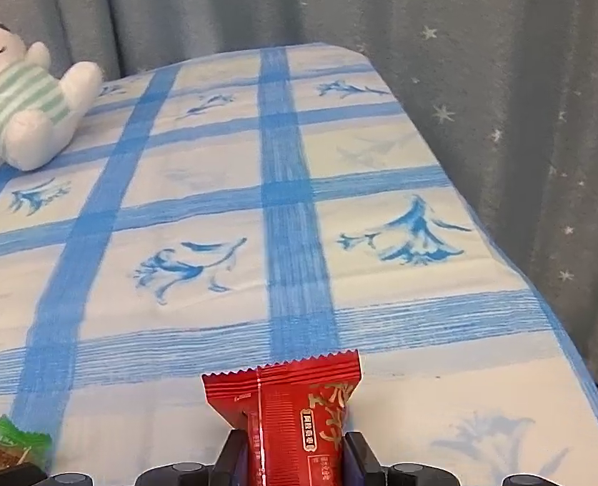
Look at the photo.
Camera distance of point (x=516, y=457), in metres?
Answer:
0.161 metres, roughly.
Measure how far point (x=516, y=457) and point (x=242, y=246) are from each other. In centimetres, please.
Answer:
~16.5 centimetres
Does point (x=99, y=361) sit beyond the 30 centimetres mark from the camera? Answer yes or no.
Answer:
No
